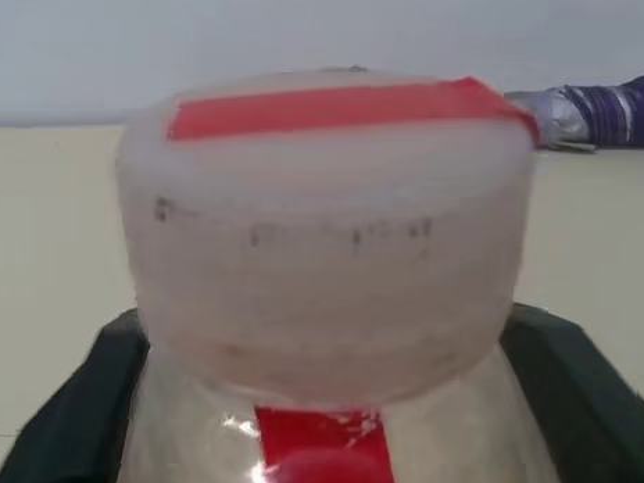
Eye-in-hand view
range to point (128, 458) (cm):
6.2
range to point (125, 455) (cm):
6.2
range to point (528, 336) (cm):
7.6
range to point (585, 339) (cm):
7.6
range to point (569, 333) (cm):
7.7
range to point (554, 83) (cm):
53.3
